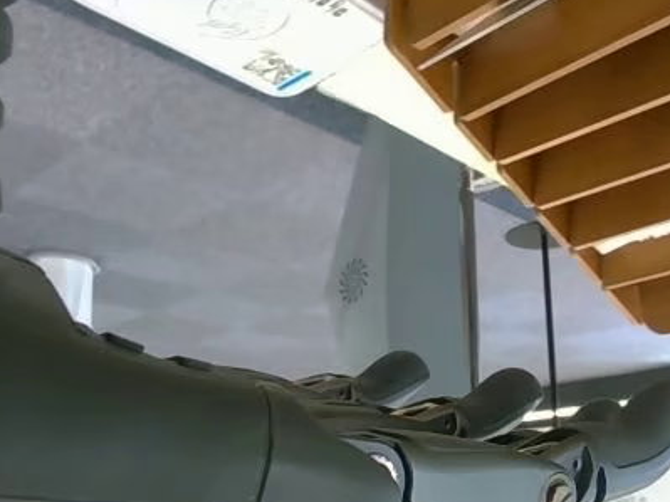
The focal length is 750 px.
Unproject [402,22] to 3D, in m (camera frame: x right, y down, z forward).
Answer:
(0.022, -0.076, 0.247)

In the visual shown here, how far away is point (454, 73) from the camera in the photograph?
26.8cm

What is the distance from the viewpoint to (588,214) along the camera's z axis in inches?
11.59

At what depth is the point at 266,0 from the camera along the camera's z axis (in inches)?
11.35

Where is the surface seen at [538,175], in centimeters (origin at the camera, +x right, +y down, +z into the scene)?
(8.0, -3.0, 28.7)

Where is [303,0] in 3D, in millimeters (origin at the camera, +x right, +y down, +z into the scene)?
(-11, -94, 288)

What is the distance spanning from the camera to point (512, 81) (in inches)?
9.59

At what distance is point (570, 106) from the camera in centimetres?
25.0

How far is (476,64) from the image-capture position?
0.859 feet

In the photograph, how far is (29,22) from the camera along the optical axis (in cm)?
156.1

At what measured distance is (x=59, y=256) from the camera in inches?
105.02

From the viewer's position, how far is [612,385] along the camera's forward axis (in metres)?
4.07
